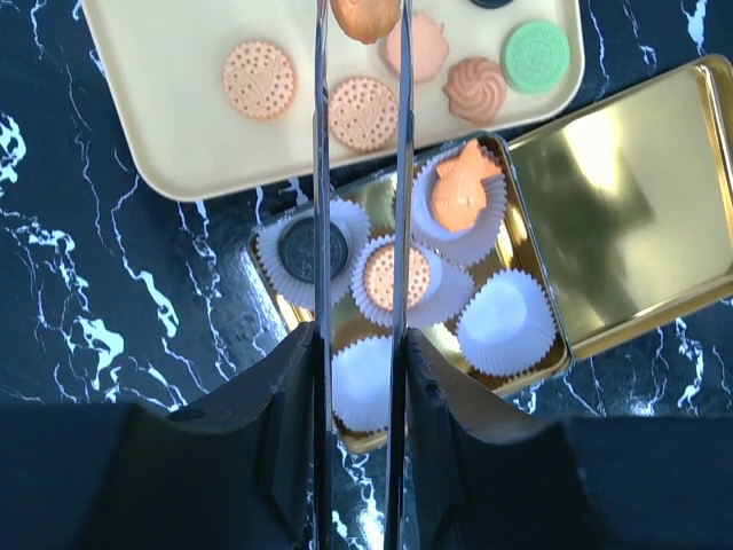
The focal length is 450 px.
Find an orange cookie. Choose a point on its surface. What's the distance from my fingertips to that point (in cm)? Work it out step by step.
Where the fingertips would meet: at (362, 337), depth: about 14.9 cm
Orange cookie: at (258, 75), depth: about 28.6 cm
Ahead = object depth - fingertip depth = 28.6 - 14.9 = 13.7 cm
Right of the fingertips: about -6.9 cm
Down from the fingertips: about -15.1 cm
Straight-line distance = sqrt(ahead^2 + right^2 + down^2) = sqrt(13.7^2 + (-6.9)^2 + (-15.1)^2) = 21.5 cm
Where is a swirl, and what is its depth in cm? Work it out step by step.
Location: (474, 88)
Edge pixels: (449, 78), (502, 100)
Apparent size = sqrt((502 - 449)^2 + (100 - 78)^2) = 57 px
True size: about 3.8 cm
Distance = focal length * true size / apparent size = 450 * 3.8 / 57 = 30.0 cm
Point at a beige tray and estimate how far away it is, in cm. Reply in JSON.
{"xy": [164, 48], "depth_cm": 28.8}
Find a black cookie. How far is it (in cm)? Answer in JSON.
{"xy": [296, 241], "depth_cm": 30.5}
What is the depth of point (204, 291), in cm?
33.0
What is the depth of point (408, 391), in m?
0.097
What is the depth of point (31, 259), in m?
0.317
